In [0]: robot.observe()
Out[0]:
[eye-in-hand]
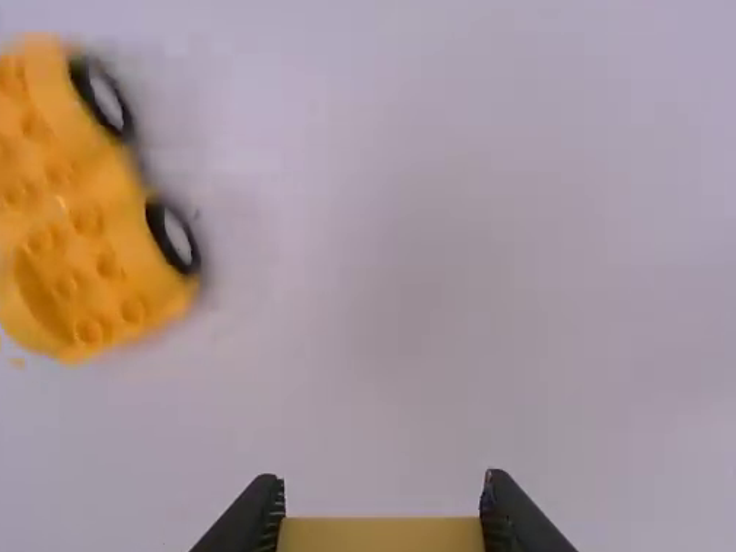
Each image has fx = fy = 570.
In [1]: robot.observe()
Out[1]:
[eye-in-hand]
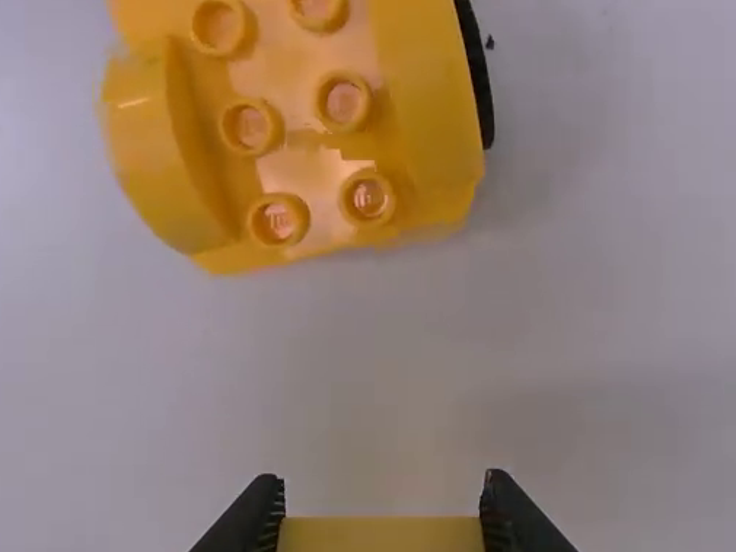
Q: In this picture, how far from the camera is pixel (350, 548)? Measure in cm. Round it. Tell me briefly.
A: It's about 8cm away.
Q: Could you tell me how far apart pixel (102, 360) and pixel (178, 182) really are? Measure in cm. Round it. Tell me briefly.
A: Just about 6cm.
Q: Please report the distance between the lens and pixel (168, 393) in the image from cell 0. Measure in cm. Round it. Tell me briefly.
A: 21cm.
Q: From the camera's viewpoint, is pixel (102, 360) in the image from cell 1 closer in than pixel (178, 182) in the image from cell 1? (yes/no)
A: No
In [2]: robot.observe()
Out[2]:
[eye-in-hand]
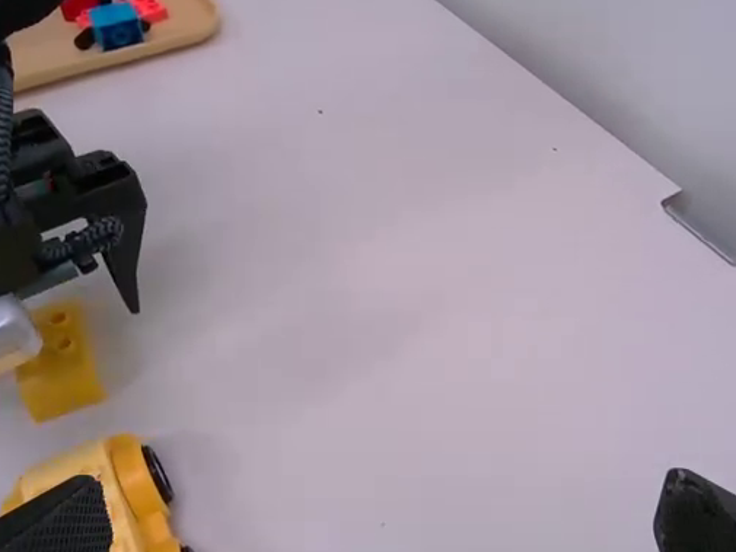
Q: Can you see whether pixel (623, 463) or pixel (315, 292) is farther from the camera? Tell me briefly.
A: I'd go with pixel (315, 292).
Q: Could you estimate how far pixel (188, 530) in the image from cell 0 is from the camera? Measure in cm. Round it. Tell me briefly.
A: That's 22cm.
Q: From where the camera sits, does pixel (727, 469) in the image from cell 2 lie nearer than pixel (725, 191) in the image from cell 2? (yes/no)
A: Yes
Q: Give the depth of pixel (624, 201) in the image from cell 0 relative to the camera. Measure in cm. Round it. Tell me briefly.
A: Close to 20cm.
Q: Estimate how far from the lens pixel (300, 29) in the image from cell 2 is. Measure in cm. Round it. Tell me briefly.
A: The camera is 49cm from pixel (300, 29) in the image from cell 2.
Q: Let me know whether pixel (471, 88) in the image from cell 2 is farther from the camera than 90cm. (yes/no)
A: No
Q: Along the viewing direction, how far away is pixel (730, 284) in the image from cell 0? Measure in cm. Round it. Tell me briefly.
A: Close to 20cm.
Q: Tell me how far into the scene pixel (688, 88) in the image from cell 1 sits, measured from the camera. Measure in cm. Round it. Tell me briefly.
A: Looks like 10cm.
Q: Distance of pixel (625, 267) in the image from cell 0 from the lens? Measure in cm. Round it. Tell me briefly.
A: Estimated at 20cm.
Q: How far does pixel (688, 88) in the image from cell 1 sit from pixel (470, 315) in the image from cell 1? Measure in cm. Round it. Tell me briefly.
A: I'd say 6cm.
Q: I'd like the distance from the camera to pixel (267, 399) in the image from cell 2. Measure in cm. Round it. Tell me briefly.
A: Roughly 29cm.
